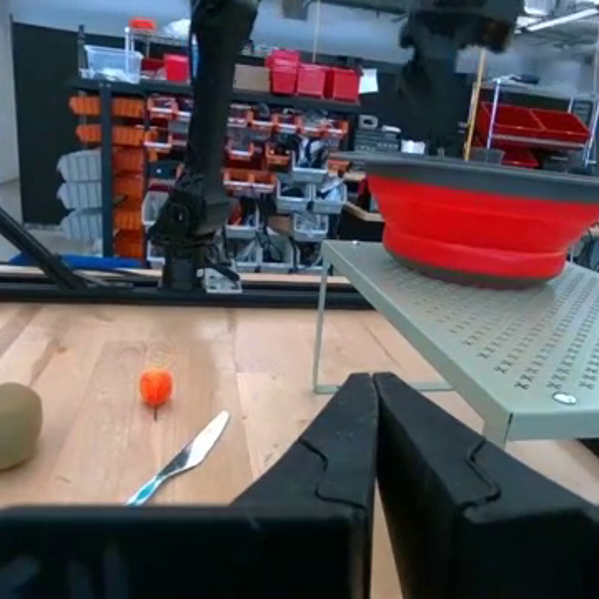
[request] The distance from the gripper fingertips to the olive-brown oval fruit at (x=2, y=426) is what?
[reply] Estimated at 34.7 cm.
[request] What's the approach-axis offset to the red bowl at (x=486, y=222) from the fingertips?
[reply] 24.7 cm more.
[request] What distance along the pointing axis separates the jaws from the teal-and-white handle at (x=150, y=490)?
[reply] Roughly 20.0 cm.
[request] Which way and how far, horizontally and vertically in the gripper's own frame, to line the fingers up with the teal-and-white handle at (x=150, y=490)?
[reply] Move 12.5 cm to the left and 19.4 cm down.
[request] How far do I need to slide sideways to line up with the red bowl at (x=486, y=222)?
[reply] Around 9.8 cm to the right.
